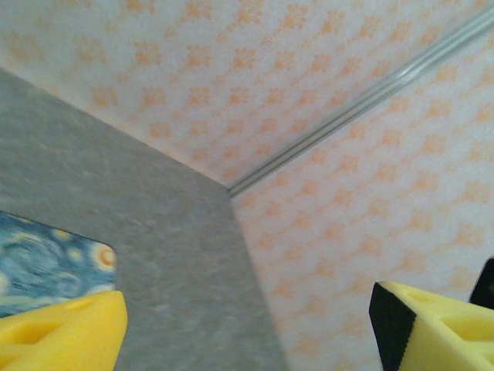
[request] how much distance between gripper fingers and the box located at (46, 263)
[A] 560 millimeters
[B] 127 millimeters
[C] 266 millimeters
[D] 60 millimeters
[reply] [C]
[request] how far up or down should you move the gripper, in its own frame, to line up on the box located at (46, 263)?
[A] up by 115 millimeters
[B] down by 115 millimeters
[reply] [B]
